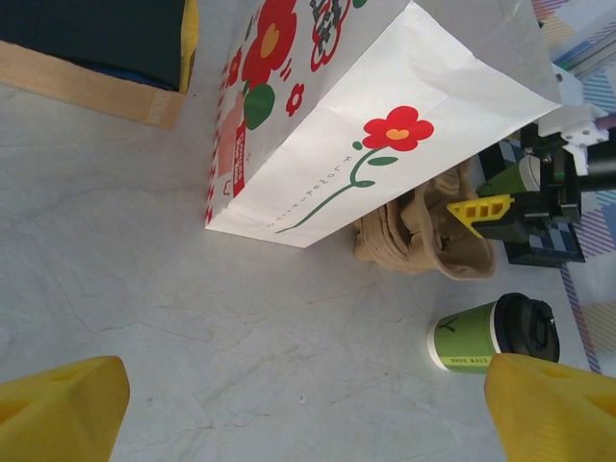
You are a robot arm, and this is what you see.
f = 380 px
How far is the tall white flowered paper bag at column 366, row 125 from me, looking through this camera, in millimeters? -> approximately 217 millimeters
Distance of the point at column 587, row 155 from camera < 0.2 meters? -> nope
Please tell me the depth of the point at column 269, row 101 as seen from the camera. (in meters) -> approximately 0.268 meters
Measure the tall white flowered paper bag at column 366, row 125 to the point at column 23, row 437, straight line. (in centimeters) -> approximately 20.0 centimeters
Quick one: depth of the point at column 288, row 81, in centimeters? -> approximately 24.7 centimeters
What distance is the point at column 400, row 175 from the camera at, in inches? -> approximately 10.5 inches
